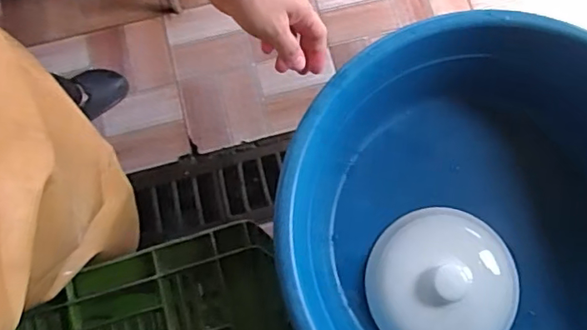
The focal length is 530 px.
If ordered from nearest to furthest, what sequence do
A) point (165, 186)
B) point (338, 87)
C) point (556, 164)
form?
point (338, 87)
point (556, 164)
point (165, 186)

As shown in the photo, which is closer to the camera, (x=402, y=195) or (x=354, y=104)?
(x=354, y=104)

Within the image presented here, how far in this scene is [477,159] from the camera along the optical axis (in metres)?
0.725

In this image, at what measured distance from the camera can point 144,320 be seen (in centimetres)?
63.1

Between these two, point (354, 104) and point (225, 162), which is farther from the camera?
point (225, 162)

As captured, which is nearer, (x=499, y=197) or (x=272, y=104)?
(x=499, y=197)

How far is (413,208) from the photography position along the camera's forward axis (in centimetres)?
73.5

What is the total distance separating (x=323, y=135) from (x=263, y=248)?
15.5 centimetres

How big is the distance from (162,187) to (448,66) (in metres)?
0.828

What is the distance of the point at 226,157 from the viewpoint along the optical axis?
1300 millimetres

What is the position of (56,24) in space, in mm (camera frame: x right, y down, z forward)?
(-599, -360, 1397)

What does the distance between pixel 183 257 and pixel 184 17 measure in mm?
877

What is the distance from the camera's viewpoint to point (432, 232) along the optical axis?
0.678m

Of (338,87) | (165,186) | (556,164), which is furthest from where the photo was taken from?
(165,186)

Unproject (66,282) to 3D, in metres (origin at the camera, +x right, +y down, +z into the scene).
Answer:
(-0.253, 0.131, 0.632)

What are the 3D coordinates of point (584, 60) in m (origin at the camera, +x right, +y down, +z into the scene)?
(0.353, -0.127, 0.609)

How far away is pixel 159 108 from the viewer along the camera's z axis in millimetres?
1325

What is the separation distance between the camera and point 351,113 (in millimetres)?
654

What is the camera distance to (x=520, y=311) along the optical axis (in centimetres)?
68.3

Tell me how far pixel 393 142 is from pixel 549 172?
8.35 inches

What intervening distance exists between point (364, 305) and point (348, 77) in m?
0.297

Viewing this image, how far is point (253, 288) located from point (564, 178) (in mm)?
426

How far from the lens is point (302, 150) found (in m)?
0.582
